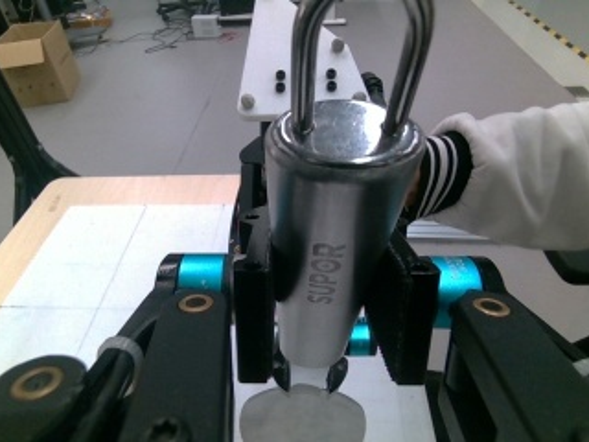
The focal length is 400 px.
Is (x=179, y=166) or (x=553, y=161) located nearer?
(x=553, y=161)

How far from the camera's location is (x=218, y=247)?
552mm

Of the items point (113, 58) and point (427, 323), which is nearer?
point (427, 323)

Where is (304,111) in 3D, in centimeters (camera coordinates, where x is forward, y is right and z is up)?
(6.7, 0.2, 1.8)

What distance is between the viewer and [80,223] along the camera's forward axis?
599mm

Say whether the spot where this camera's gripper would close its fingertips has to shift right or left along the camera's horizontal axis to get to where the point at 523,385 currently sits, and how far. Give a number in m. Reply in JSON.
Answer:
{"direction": "right", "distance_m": 0.025}

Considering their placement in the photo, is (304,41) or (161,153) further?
(161,153)

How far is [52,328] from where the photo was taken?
0.462m

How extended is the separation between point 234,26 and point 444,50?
1.615m

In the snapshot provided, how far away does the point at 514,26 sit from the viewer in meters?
2.893

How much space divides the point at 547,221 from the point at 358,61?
2441 millimetres

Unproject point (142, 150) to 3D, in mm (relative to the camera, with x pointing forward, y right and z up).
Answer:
(1870, -722, 337)

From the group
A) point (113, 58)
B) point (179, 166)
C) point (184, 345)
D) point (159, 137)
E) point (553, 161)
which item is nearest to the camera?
point (184, 345)

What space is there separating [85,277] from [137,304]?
0.095 metres

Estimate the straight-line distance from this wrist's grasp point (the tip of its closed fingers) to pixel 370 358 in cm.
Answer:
34.7

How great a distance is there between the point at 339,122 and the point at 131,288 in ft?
1.617

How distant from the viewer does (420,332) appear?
0.081 m

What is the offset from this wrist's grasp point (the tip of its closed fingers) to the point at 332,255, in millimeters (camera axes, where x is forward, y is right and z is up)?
(-33, 2, 1)

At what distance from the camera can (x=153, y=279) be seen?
51.3cm

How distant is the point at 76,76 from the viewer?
2.439 m

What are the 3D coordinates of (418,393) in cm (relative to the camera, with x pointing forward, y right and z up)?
(39.6, 12.2, -16.9)

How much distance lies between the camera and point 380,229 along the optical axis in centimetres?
7.8

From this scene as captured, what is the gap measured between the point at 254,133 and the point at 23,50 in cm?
132.7

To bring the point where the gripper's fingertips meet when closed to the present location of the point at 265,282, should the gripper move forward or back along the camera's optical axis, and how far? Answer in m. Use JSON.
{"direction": "back", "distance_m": 0.034}

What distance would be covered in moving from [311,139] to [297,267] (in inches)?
1.17

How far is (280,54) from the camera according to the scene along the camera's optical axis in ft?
0.545

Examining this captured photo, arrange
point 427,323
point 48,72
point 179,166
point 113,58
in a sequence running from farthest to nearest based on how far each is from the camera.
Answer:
point 113,58
point 48,72
point 179,166
point 427,323
